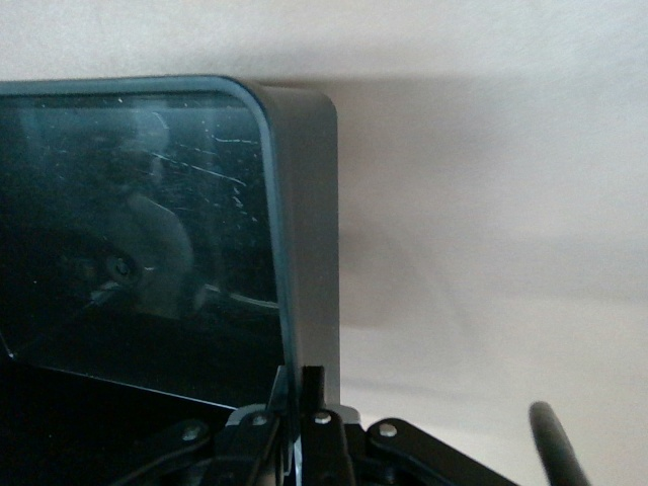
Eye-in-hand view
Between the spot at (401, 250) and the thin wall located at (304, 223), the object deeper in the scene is the spot at (401, 250).
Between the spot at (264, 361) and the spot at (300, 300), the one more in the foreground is the spot at (300, 300).
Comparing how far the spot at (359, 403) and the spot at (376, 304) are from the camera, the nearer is the spot at (376, 304).
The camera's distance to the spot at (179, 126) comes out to 19.7 cm.
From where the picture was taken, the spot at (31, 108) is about 20.4 cm away.
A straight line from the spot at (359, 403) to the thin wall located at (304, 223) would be 23.2 cm long.
